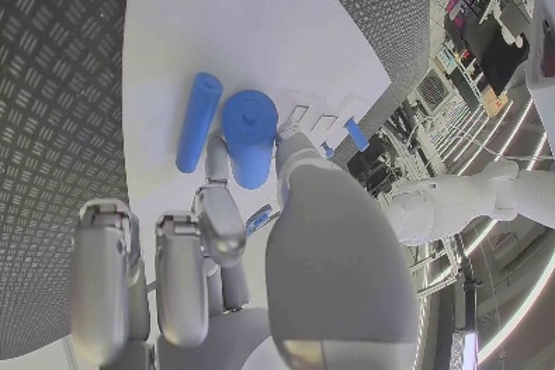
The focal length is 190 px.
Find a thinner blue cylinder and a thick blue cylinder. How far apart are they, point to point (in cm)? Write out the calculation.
Thinner blue cylinder: at (197, 120), depth ≈ 9.6 cm
Thick blue cylinder: at (252, 135), depth ≈ 11.1 cm
Gap in the image plane ≈ 3.0 cm
Depth gap = 11.1 - 9.6 = 1.5 cm
Total distance = √(gap in the image plane² + depth gap²) = √(3.0² + 1.5²) = 3.4 cm
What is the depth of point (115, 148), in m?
0.094
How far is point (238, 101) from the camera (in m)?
0.114
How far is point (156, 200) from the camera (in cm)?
15.2
